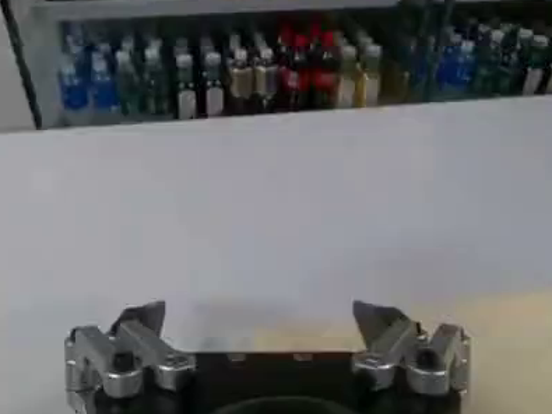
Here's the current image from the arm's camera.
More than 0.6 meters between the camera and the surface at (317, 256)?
no
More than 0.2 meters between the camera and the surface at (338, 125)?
yes
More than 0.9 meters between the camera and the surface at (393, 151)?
no
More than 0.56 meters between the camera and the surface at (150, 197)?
no
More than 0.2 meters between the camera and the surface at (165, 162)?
yes
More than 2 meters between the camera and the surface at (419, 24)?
no
